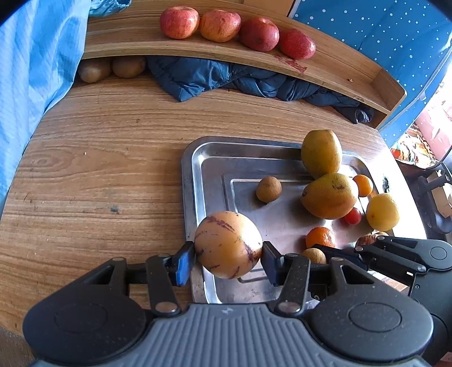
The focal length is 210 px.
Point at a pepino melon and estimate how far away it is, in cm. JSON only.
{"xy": [227, 244], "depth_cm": 12.5}
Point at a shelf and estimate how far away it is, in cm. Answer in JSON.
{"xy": [333, 73], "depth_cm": 34.0}
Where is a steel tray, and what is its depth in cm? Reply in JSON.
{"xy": [188, 180], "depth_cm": 20.4}
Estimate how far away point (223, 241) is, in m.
0.126
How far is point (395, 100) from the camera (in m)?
0.333
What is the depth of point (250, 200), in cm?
22.6
